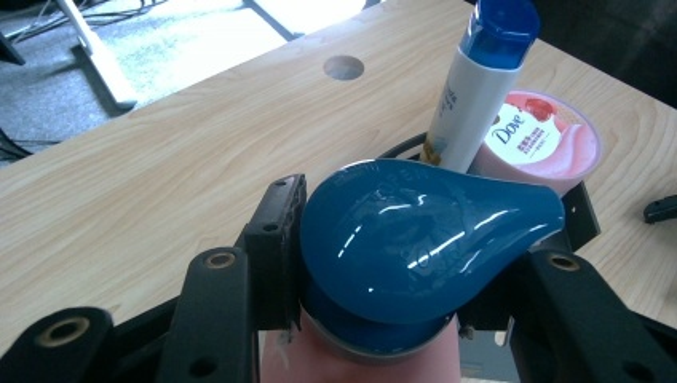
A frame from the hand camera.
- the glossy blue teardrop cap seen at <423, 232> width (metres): 0.045
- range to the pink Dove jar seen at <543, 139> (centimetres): 26.3
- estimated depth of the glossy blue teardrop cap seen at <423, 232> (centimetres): 7.3
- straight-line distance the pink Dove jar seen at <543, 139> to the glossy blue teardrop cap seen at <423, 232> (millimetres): 240
